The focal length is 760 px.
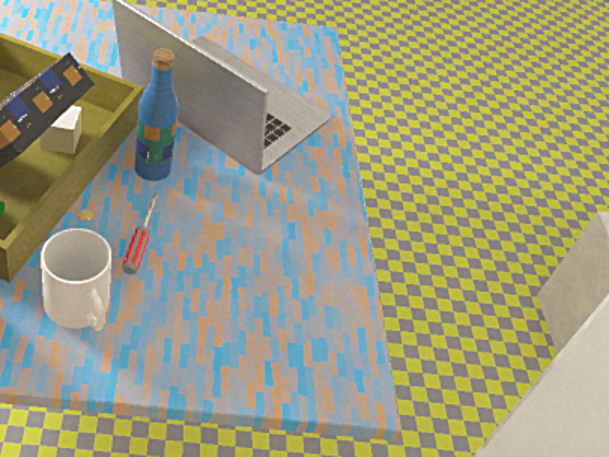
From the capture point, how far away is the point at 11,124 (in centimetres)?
92.2

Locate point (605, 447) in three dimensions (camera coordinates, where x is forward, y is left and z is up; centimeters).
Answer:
(144.8, -51.0, -37.3)

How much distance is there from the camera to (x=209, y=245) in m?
1.14

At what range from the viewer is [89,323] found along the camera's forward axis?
3.287 ft

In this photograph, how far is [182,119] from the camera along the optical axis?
129.0 centimetres

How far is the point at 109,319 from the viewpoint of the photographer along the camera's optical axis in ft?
3.34

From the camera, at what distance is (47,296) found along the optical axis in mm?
968

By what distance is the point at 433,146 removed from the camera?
2.44m

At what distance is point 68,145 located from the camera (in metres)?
1.18

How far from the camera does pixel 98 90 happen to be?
125.9 cm
